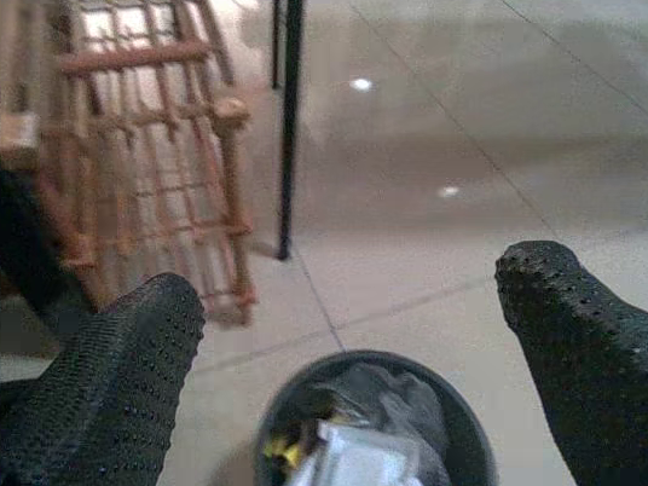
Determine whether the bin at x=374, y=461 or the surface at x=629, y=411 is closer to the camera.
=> the surface at x=629, y=411
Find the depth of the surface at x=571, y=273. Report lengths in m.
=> 0.087 metres
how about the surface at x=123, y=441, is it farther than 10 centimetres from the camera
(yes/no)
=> no
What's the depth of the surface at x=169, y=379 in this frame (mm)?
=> 87 millimetres
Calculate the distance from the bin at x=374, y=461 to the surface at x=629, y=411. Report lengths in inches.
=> 20.9 inches
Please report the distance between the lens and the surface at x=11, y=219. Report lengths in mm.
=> 538 millimetres
